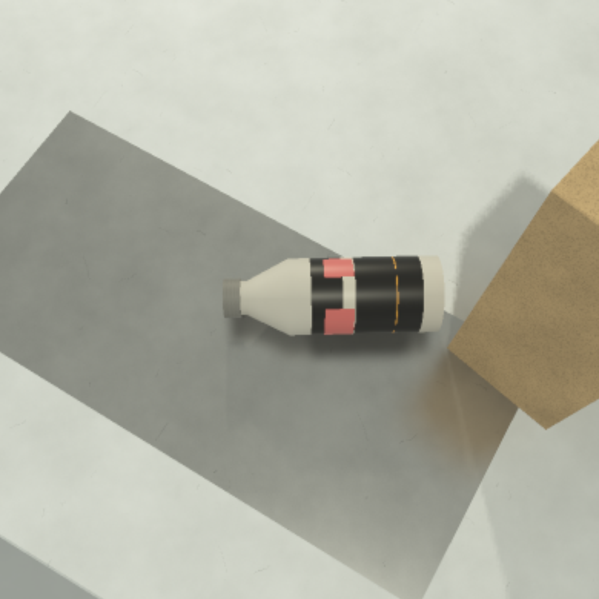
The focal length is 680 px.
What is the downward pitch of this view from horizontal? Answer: 67°
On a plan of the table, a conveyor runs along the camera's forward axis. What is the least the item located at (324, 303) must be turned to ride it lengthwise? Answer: 88°
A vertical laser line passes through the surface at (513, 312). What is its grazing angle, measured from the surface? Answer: 0°
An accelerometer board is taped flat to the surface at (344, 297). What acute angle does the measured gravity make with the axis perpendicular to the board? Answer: 25°
